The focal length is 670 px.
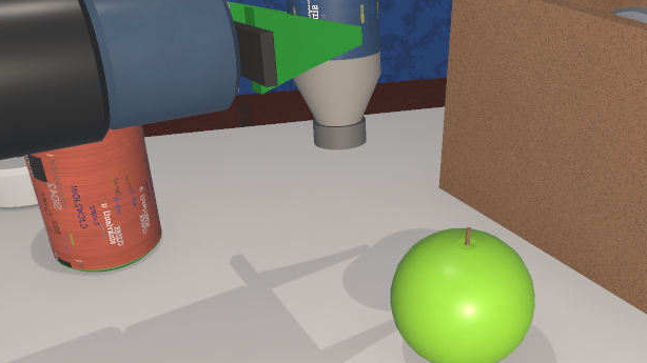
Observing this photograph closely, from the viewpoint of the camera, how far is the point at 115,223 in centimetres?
44.3

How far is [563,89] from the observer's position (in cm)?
40.9

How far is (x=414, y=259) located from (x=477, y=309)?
0.147 feet

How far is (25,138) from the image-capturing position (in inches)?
10.96

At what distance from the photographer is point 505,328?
33.3cm

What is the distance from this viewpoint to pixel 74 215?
43.3cm

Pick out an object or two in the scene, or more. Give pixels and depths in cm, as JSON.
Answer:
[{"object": "can", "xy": [98, 201], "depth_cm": 43.1}]

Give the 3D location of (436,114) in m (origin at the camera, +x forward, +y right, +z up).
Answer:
(0.671, 0.115, 0.068)

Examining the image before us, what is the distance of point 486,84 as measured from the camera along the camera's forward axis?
1.524 ft

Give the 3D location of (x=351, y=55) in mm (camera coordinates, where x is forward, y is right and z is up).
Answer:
(343, 15, 65)

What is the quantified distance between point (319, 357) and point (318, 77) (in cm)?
16.0

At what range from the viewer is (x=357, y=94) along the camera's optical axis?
14.01 inches

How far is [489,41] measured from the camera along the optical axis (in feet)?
1.476
